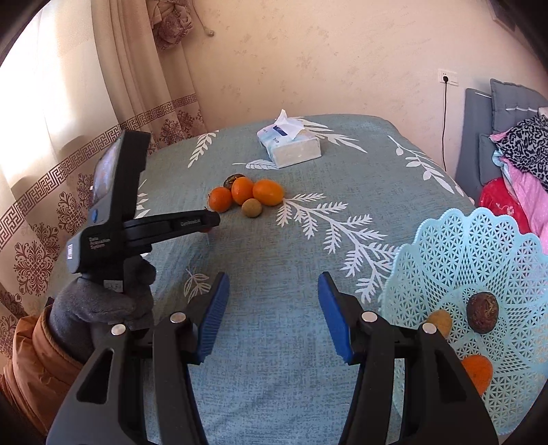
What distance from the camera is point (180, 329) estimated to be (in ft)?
0.228

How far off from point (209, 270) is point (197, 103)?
1.111 meters

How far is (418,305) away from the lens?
5.62 inches

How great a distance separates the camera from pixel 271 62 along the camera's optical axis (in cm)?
86.7

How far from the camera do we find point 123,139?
0.130 metres

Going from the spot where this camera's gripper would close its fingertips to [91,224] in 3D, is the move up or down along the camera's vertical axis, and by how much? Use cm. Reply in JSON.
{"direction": "up", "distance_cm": 3.7}

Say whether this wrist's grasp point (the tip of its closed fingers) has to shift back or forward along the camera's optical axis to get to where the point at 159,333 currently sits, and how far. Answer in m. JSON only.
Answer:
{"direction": "back", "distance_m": 0.065}

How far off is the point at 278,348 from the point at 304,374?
0.034 meters

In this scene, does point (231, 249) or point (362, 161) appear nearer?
point (231, 249)

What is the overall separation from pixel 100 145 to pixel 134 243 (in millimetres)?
630

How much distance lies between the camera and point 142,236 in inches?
5.14

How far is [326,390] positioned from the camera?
0.119 m

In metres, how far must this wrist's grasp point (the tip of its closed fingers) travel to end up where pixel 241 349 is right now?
0.084

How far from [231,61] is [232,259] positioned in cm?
112.6

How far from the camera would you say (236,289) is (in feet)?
0.693

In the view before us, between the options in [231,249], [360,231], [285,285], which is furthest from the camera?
[231,249]

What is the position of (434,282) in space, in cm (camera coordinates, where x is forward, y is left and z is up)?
(15.1, -15.5, -5.6)

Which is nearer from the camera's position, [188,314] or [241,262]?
[188,314]

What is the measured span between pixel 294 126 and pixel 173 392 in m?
0.407

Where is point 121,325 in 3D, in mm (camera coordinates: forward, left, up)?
(65, 64, -42)

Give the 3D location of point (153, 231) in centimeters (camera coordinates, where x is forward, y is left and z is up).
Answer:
(13.7, 8.6, -0.5)

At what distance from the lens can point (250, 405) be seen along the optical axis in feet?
0.386

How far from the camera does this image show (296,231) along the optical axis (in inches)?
10.08

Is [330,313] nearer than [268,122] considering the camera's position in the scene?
Yes

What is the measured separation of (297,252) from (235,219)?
4.40 inches

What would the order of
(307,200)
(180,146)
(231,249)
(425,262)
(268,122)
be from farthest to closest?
(180,146), (268,122), (307,200), (231,249), (425,262)

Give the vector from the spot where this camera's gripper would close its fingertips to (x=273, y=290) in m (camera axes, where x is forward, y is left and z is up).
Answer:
(0.073, 0.000, -0.029)
